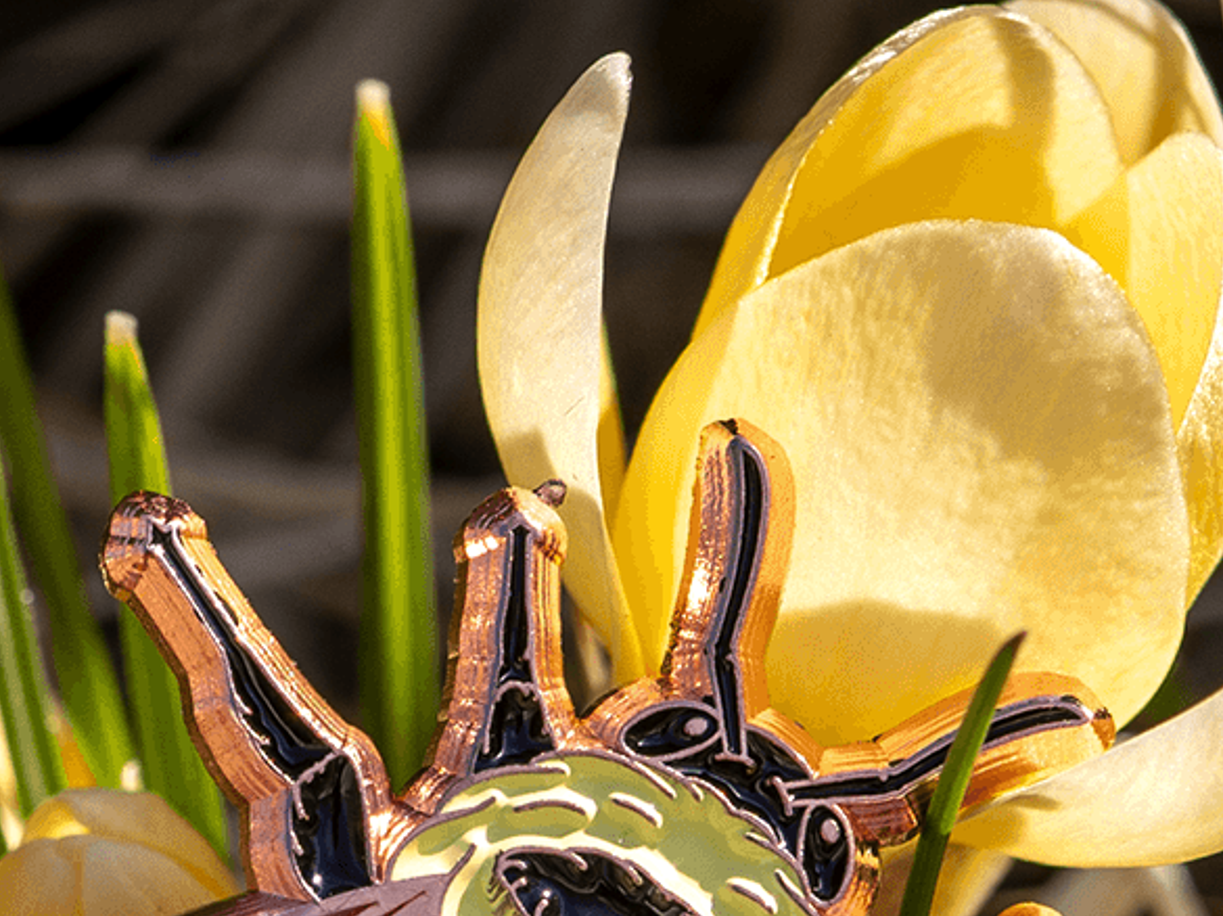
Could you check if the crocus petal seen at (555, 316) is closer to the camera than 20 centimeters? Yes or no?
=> yes
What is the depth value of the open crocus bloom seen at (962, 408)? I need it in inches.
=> 4.6 inches
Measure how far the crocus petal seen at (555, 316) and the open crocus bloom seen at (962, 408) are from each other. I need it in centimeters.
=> 1.3 centimeters
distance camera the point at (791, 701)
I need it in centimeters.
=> 12.5 centimeters
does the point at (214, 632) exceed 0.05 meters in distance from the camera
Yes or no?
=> yes
